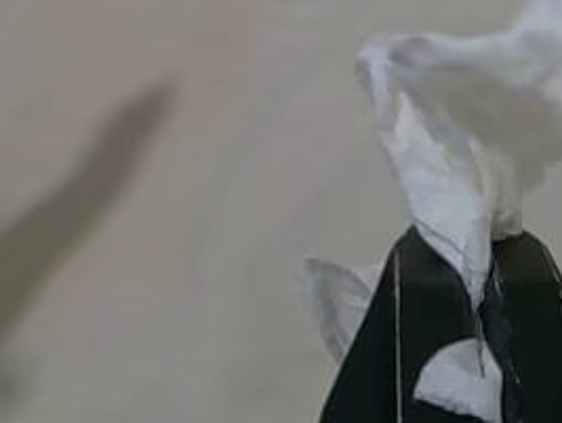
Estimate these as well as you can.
Comparing the spot at <379, 358> and the crumpled white tissue at pixel <497, 99>, the more distant object is the crumpled white tissue at pixel <497, 99>.
The spot at <99, 186> sits 11.7 in from the camera.
The estimated depth of the spot at <293, 9> from the camera is 11.7 in.
The estimated depth of the spot at <382, 3> from the camera is 10.8 in.
The distance separating the spot at <99, 186> and the crumpled white tissue at pixel <497, 99> is roughly 8.4 in.
The estimated distance from the spot at <293, 9> to the spot at <525, 308> is 9.2 in.
Of the spot at <525, 308> and the spot at <5, 392>, the one with the larger depth is the spot at <5, 392>.
